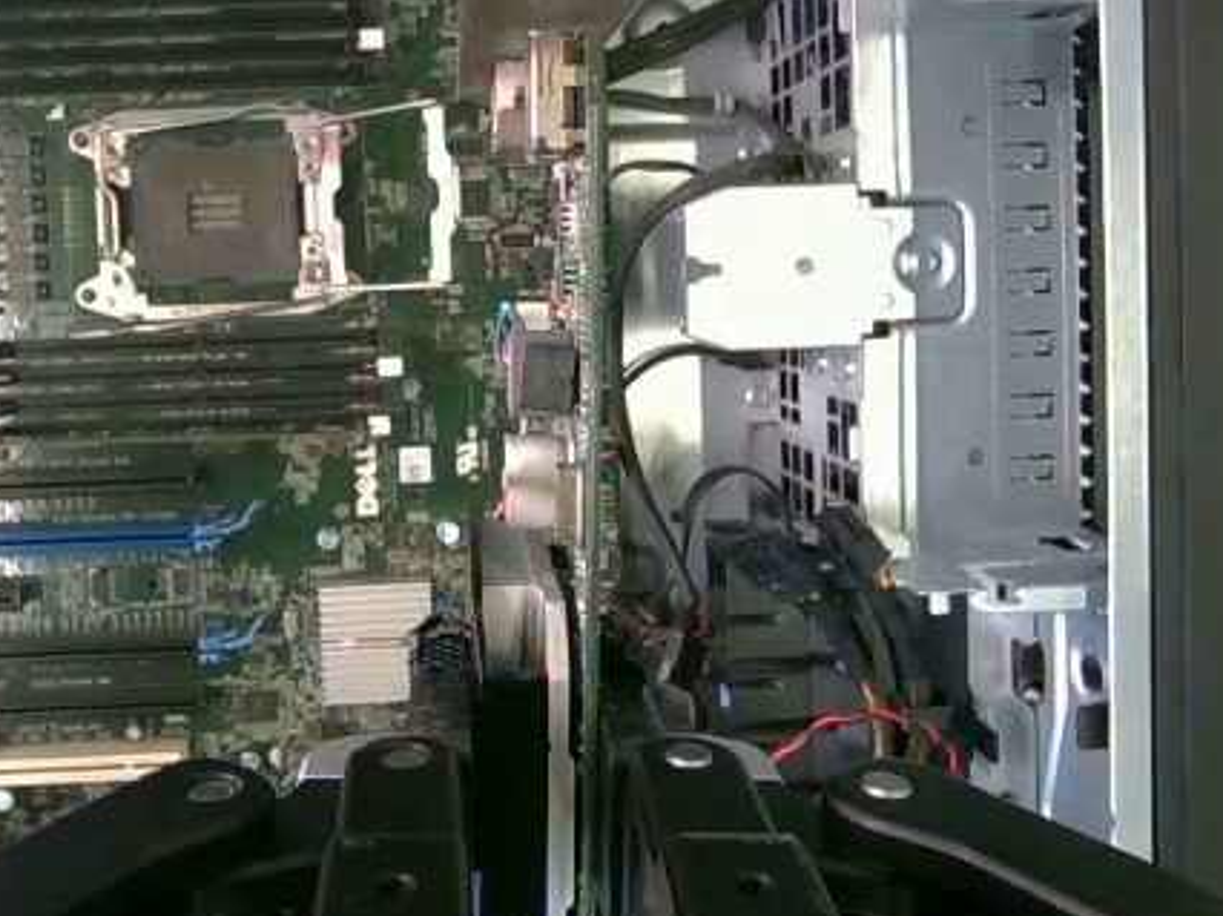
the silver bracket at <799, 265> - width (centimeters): 4.9
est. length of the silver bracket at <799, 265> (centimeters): 8.3
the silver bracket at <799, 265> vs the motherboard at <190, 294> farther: motherboard
